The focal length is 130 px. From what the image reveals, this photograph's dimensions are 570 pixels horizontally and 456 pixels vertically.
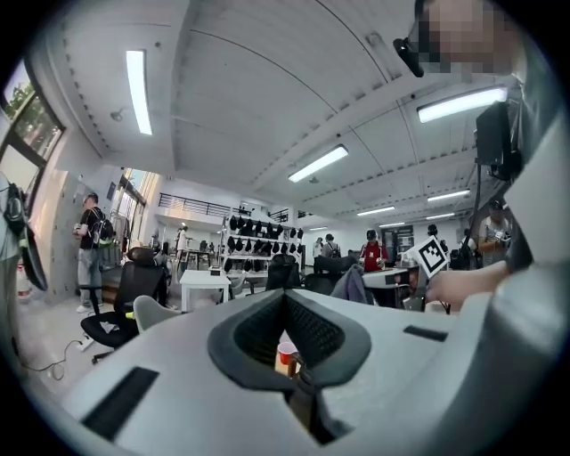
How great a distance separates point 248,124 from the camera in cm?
170.2

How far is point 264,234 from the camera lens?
3266 mm

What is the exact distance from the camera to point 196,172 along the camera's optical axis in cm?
285.5

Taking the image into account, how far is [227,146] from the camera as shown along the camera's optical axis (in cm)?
216.6

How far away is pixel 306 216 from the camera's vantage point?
5176 millimetres

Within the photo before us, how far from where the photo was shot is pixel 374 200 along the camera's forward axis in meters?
4.075

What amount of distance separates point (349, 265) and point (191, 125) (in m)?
2.818

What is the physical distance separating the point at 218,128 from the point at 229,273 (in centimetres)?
258.7

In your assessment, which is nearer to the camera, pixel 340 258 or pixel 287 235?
pixel 340 258

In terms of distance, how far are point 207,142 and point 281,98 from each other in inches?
60.44

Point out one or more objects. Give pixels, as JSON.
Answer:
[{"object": "cup", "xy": [285, 357]}]

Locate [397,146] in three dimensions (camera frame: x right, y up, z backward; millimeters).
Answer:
(1989, 1349, -1728)

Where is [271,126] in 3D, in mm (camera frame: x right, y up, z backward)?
(-174, 1451, -1756)

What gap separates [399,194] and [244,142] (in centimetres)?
454.6

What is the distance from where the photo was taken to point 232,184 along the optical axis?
341.3 centimetres

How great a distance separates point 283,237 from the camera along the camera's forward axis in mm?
3669

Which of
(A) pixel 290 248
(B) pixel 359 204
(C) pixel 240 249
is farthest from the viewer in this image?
(B) pixel 359 204

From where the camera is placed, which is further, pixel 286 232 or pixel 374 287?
pixel 286 232
